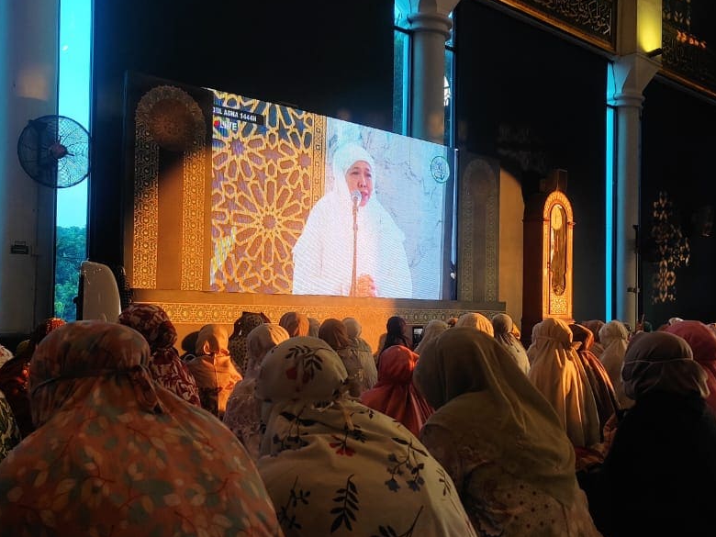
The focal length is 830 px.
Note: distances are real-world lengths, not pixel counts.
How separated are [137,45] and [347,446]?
4851 millimetres

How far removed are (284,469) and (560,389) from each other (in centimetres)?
265

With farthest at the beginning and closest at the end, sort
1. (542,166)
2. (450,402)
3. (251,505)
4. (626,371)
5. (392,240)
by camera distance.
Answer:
1. (542,166)
2. (392,240)
3. (626,371)
4. (450,402)
5. (251,505)

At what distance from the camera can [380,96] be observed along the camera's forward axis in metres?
7.41

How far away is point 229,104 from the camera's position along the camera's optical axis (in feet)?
18.7

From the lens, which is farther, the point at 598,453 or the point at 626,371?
the point at 598,453

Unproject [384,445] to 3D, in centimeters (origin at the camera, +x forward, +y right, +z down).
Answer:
(141, 4, 30)

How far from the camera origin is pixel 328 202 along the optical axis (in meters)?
6.36

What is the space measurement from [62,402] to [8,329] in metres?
4.20

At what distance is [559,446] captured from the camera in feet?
6.07

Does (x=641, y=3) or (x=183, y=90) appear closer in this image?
(x=183, y=90)

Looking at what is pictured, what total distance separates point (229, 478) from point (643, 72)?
31.9 feet

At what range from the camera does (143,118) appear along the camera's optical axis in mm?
5203

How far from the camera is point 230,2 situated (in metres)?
6.25

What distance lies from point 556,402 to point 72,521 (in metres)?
3.07

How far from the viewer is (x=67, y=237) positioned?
5325mm

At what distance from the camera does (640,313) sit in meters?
10.0

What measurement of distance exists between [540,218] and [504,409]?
22.2ft

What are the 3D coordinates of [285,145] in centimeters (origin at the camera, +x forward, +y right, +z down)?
(607, -52, -89)

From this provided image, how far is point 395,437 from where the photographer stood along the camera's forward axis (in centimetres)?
143

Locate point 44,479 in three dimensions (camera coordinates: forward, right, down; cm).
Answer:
(101, -38, 26)

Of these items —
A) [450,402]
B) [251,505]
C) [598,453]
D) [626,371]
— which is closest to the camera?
[251,505]
